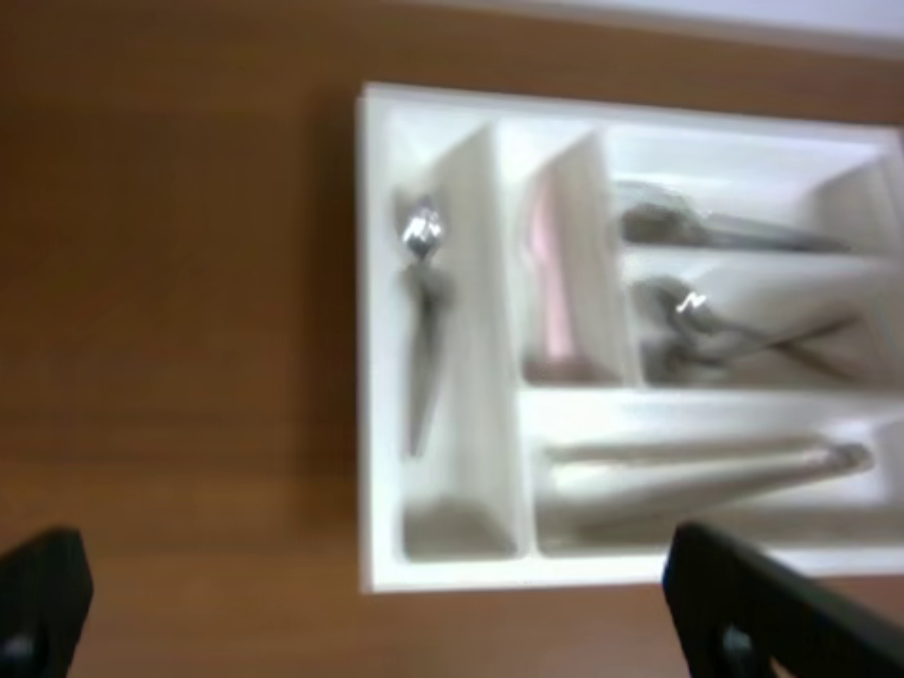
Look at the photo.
Input: Distance of the spoon seen at (420, 232) from the gripper fingertips? Reply in plain English.
Output: 14.8 in, roughly.
